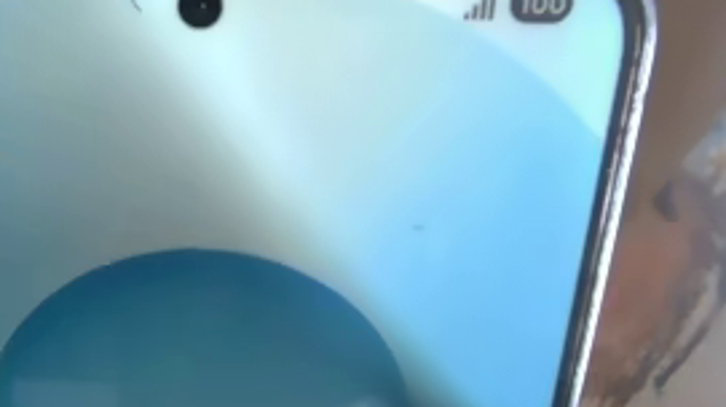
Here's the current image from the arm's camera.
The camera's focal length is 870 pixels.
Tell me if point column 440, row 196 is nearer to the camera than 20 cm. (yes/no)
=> Yes
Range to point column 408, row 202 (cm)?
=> Maybe 7.9 cm.
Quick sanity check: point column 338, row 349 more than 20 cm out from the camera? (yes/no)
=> No
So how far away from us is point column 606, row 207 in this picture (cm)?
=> 8.1 cm.
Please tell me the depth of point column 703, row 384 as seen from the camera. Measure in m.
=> Roughly 2.641 m.
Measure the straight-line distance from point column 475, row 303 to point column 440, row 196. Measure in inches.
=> 0.4 in or so.
